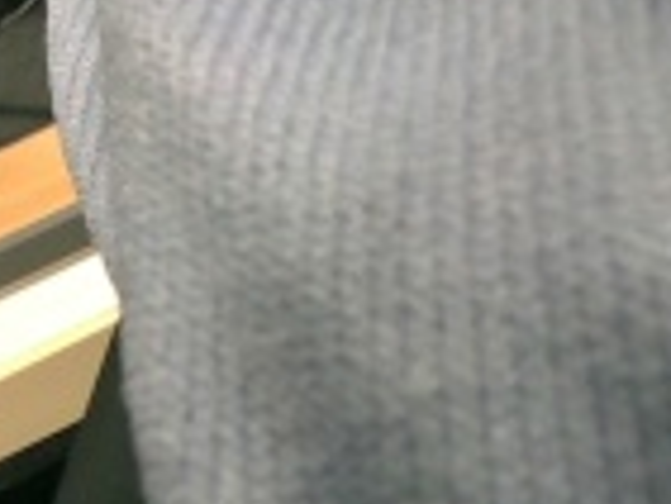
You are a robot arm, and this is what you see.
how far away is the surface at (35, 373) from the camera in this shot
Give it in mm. 288mm
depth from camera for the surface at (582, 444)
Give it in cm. 5.2cm
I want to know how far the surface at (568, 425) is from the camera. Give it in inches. 2.1in
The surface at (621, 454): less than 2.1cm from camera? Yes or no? no
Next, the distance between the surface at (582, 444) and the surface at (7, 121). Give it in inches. 63.4in
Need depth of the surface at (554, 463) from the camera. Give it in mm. 53mm
